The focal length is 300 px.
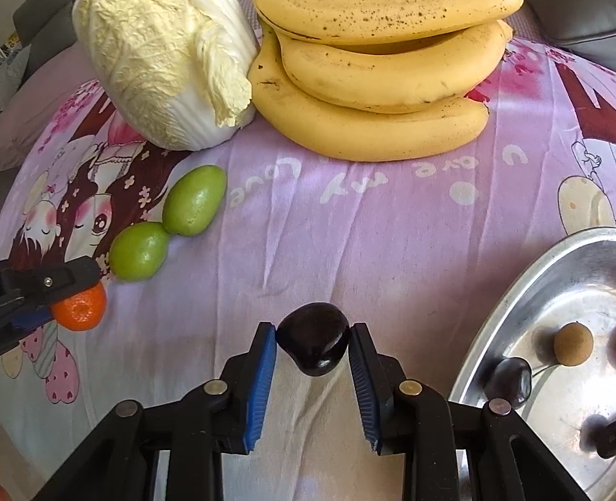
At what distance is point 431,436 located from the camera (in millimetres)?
59

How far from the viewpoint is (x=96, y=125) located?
0.305 metres

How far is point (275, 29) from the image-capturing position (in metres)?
0.148

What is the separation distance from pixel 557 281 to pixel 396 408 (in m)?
0.129

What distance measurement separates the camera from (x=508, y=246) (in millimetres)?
149

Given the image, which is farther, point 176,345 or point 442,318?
point 176,345

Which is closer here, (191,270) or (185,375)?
(185,375)

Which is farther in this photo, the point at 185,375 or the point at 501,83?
the point at 501,83

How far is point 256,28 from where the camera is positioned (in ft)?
0.560

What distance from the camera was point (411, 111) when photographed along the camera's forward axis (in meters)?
0.166

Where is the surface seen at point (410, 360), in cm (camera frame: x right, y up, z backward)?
(5.5, -5.9, -14.7)

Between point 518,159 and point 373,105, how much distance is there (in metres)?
0.115

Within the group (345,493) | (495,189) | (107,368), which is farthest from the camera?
(107,368)

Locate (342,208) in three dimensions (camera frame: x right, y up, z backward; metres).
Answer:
(0.022, 0.026, -0.187)

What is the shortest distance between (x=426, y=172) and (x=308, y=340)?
0.136m

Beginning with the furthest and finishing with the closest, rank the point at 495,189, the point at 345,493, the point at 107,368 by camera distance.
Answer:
the point at 107,368 → the point at 495,189 → the point at 345,493

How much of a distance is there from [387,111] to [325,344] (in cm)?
13.9

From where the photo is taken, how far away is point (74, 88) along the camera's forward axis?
0.412m

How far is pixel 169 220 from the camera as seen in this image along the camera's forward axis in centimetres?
18.8

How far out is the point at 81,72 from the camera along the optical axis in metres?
0.426

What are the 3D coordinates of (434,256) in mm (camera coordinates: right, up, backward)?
(72, -4, -161)

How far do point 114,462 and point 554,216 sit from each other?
0.239 meters

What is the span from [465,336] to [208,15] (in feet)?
0.730
